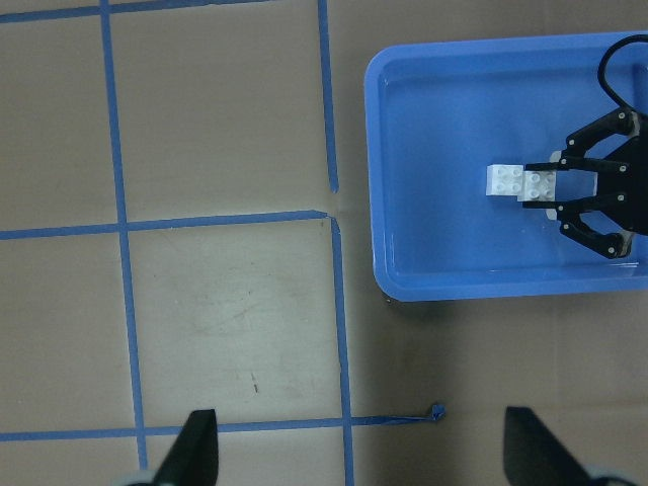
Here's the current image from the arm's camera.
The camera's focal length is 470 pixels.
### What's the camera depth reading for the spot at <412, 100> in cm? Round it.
51 centimetres

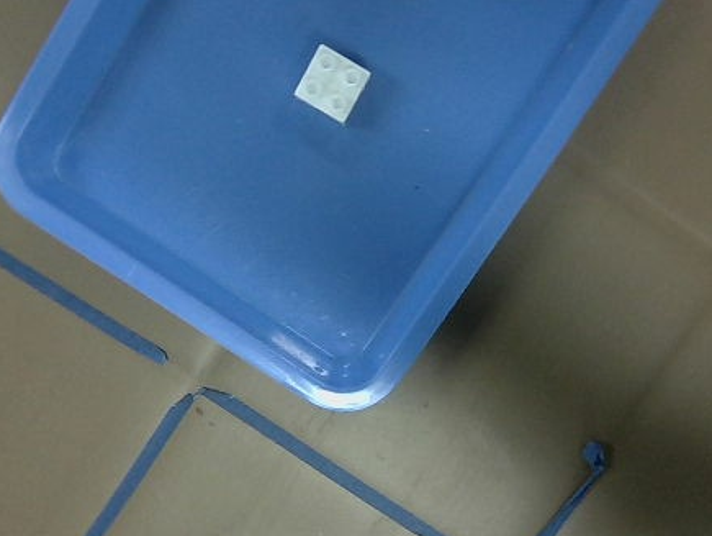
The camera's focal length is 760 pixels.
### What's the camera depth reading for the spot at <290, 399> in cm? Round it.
47 centimetres

